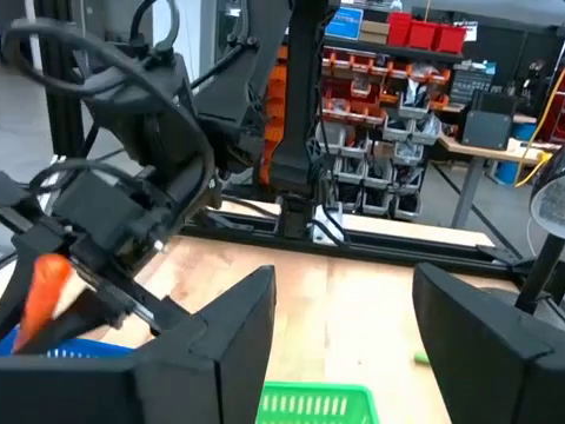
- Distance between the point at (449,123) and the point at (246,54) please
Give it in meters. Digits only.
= 2.191
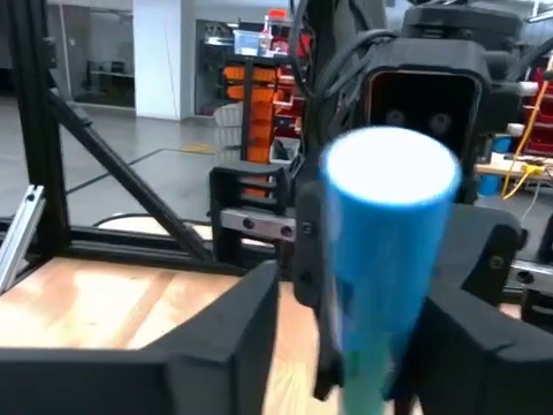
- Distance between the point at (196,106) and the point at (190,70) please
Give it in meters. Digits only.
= 0.503
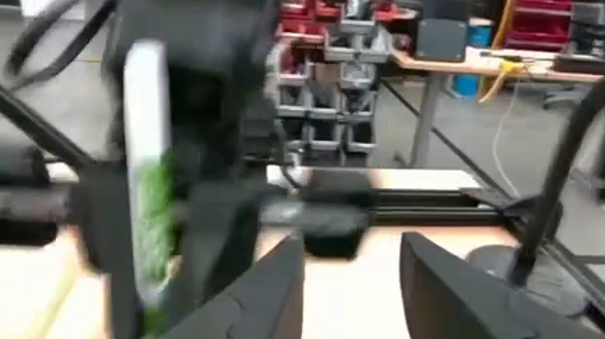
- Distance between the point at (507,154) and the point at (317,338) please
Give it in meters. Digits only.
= 2.979
